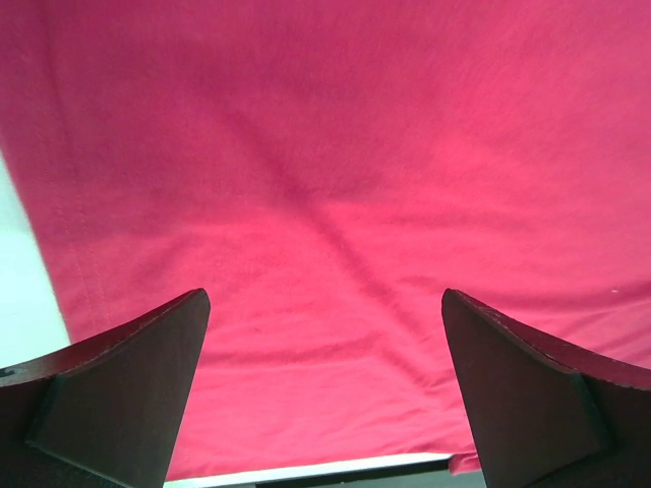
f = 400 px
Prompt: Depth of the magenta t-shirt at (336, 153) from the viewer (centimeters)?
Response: About 16.4 cm from the camera.

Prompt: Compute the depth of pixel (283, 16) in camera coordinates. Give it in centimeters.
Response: Somewhere near 12.7 cm.

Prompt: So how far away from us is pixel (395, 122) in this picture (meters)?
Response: The depth is 0.158 m.

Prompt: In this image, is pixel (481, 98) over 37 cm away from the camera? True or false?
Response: false

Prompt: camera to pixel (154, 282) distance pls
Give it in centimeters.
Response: It's 19.5 cm away.

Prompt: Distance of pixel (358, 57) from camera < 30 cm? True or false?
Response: true

